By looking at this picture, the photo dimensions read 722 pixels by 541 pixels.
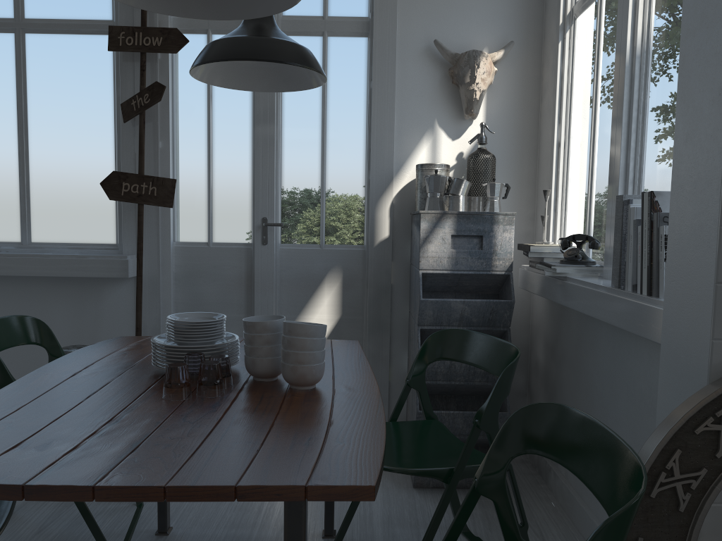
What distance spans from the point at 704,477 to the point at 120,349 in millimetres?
2058

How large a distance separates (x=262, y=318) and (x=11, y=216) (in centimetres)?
270

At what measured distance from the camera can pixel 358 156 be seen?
13.0ft

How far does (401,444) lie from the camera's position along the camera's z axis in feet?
8.22

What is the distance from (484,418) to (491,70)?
2329 millimetres

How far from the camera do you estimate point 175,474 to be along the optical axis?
1.28 metres

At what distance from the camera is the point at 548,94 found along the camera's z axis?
12.2 ft

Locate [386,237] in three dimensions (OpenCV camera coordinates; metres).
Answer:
(0.16, -0.28, 3.94)

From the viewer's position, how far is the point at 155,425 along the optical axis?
1.60m

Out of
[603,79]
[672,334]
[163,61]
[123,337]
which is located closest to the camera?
[672,334]

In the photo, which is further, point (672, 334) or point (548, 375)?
point (548, 375)

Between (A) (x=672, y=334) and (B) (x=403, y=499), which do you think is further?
(B) (x=403, y=499)

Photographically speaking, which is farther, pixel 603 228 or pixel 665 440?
pixel 603 228

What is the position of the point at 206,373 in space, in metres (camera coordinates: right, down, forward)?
(-3.82, 2.27, 15.45)

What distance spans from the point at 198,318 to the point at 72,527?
145cm

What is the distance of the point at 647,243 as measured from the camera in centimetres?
209

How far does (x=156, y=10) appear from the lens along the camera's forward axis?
208 centimetres

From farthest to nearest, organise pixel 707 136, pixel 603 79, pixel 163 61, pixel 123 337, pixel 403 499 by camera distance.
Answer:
pixel 163 61
pixel 403 499
pixel 603 79
pixel 123 337
pixel 707 136

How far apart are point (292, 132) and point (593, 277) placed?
6.83 feet

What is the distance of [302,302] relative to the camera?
13.2ft

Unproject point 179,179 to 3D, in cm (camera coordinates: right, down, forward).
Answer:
(-116, -65, 398)

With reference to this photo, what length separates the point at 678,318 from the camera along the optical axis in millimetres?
1805

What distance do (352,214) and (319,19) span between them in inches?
48.1
